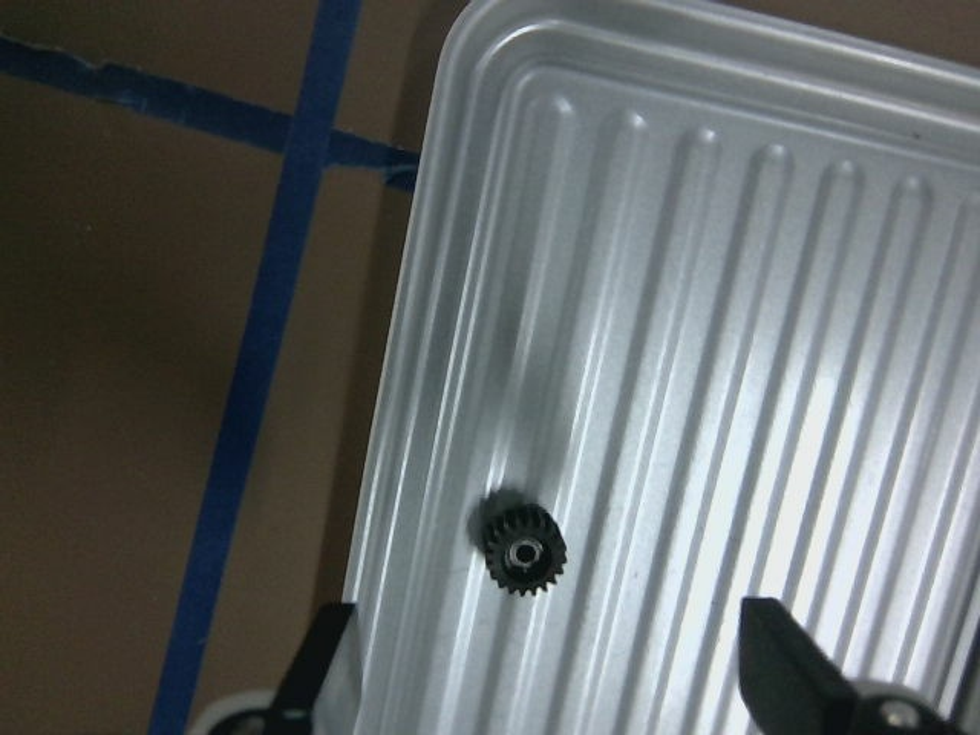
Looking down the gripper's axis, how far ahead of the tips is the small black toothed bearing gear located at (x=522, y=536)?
23 millimetres in the pointing direction.
